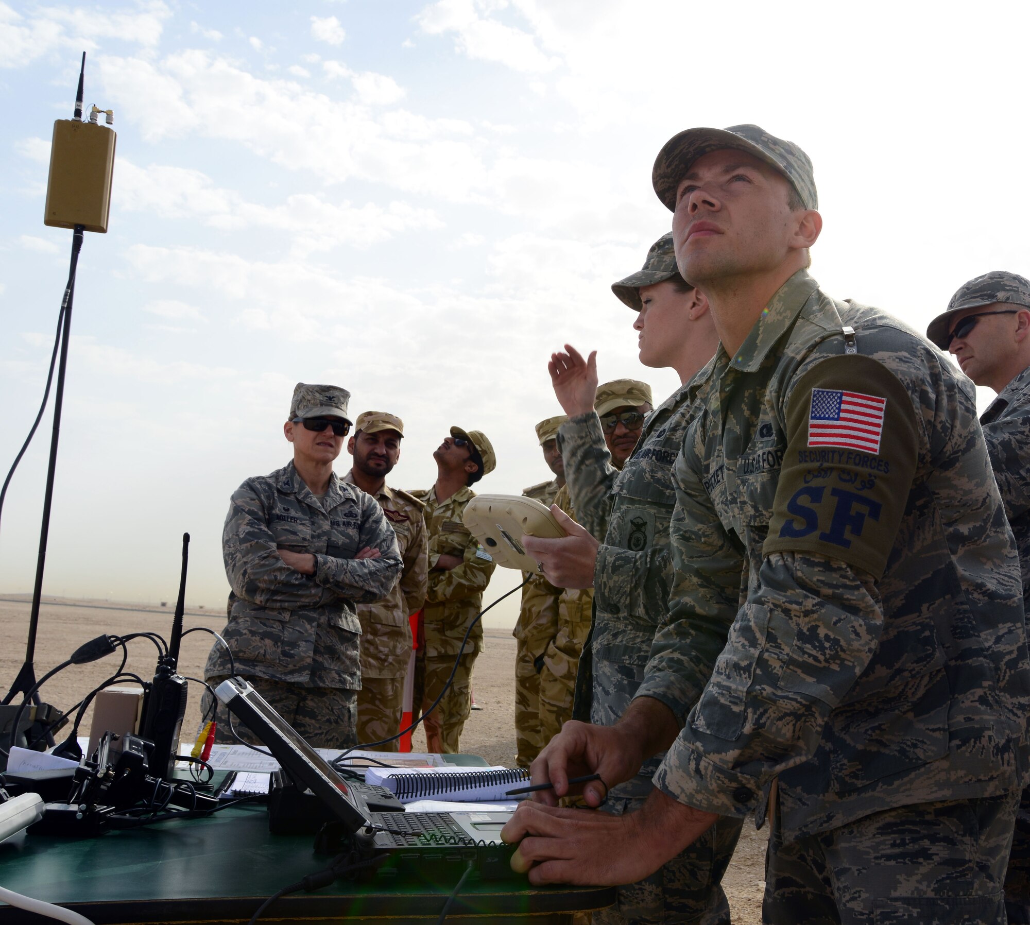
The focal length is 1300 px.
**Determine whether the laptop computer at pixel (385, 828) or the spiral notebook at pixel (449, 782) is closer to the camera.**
the laptop computer

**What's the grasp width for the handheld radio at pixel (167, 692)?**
approximately 0.06 m

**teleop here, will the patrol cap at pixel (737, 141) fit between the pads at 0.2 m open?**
yes

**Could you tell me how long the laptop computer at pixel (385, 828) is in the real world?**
approximately 0.44 m

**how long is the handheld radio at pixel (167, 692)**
approximately 0.38 m

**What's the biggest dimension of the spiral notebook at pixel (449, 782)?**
approximately 0.25 m

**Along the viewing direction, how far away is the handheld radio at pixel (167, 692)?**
approximately 2.04 m

